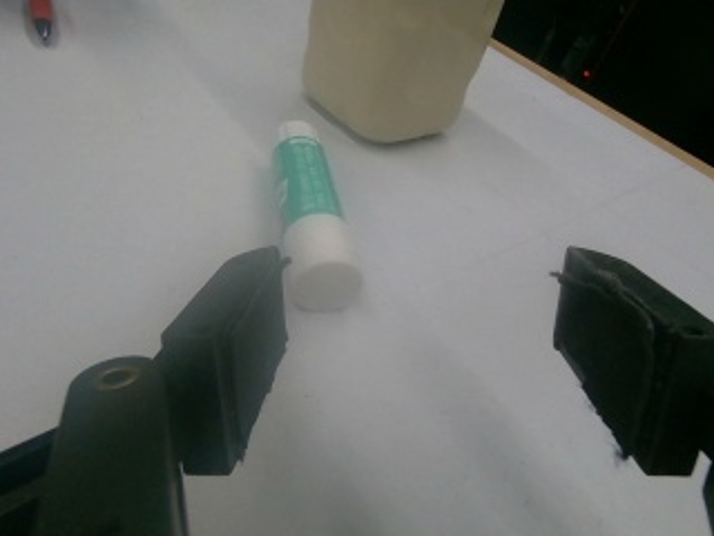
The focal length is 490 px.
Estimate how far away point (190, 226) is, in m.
0.19
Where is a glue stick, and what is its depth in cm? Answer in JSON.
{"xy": [322, 273], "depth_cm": 16.3}
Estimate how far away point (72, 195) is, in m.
0.19
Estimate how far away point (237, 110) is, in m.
0.27
